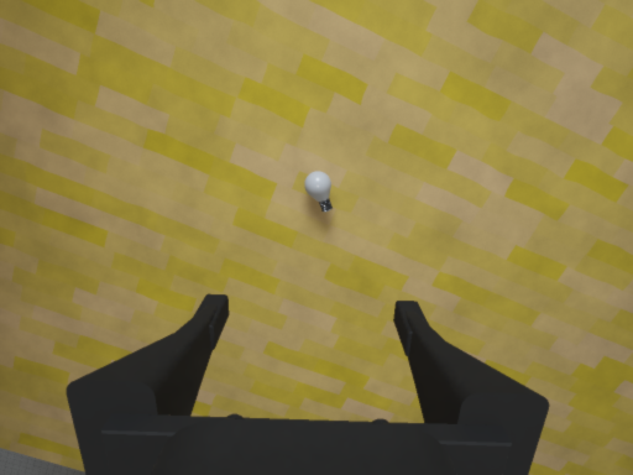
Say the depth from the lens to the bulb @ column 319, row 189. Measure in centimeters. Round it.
35
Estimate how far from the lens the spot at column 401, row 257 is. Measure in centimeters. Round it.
40
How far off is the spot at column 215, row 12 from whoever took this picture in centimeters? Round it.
32
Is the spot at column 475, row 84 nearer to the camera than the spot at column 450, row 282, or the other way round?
spot at column 475, row 84
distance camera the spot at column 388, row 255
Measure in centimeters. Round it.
40
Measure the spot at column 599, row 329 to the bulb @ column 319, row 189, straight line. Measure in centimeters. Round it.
37
